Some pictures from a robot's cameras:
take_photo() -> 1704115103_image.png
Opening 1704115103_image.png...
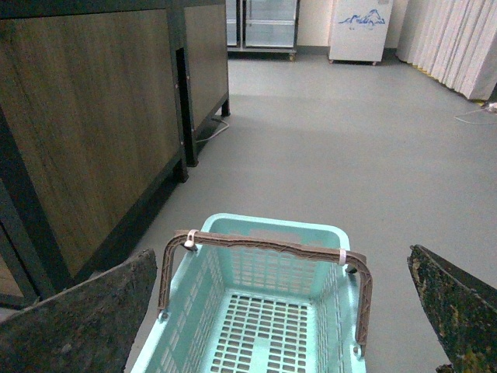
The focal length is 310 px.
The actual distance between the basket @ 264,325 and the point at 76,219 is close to 16.9 inches.
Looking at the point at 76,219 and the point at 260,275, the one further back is the point at 260,275.
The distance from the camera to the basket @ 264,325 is 25.2 inches.
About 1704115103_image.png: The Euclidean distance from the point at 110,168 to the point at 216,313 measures 15.4 inches.
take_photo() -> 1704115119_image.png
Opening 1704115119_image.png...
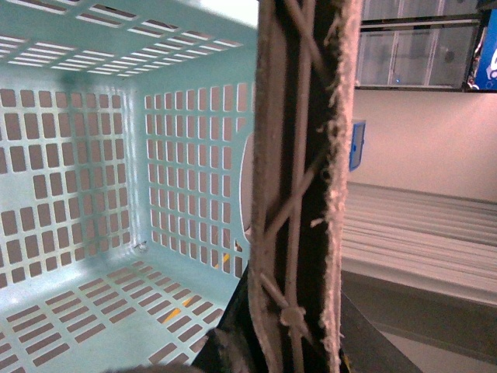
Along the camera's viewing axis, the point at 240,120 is 10.6 inches out.
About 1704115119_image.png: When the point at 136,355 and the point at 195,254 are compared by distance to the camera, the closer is the point at 136,355.
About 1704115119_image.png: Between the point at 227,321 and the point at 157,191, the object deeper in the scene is the point at 157,191.
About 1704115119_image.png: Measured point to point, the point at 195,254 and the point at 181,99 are 6.6 inches apart.
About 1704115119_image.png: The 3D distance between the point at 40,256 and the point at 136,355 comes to 5.6 inches.
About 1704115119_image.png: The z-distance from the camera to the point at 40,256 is 12.0 inches.
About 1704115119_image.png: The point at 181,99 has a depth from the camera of 12.0 inches.
